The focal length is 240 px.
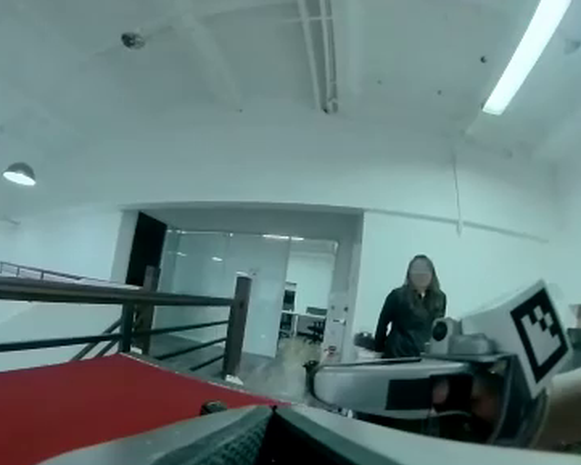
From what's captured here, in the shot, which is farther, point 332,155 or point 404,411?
point 332,155

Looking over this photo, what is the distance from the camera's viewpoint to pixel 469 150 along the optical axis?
2664mm

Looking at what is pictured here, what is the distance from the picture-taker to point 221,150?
123.88 inches

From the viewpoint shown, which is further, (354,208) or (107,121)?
(107,121)

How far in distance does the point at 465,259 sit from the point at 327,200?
1.634 metres

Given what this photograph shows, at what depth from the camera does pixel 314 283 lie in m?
6.024

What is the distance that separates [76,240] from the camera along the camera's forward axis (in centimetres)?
358.9

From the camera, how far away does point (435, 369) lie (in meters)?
0.121

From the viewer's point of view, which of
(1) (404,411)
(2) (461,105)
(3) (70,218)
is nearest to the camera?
(1) (404,411)

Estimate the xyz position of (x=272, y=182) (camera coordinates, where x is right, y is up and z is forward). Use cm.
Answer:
(-20.3, 59.3, 287.9)

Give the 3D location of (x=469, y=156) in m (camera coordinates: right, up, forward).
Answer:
(2.147, 0.993, 2.636)

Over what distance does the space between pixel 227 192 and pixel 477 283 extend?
3.015 metres

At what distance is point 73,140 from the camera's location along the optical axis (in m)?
3.669

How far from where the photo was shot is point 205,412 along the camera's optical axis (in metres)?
0.441

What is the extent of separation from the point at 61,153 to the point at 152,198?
2.955m

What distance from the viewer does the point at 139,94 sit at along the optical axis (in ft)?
9.986

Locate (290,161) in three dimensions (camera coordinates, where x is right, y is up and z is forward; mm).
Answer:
(5, 853, 2929)

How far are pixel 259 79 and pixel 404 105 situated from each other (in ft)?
5.811

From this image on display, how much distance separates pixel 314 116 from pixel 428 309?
2628mm

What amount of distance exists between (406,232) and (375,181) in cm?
65.8

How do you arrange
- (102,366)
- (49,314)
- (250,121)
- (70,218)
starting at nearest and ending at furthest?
(102,366), (49,314), (250,121), (70,218)

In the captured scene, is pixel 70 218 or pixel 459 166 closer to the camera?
pixel 459 166

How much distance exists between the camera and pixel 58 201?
3.597 meters
